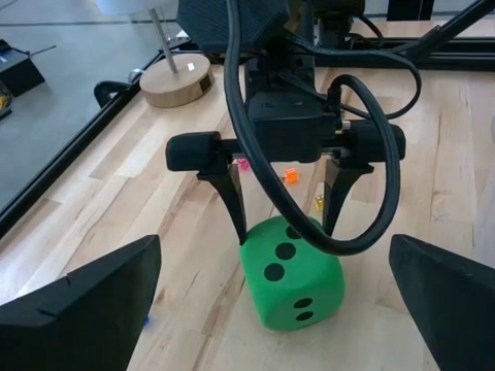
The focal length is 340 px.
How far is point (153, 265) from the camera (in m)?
0.100
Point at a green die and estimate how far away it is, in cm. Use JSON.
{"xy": [296, 281], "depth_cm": 26.5}
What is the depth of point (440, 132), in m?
0.453
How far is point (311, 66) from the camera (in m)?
0.249
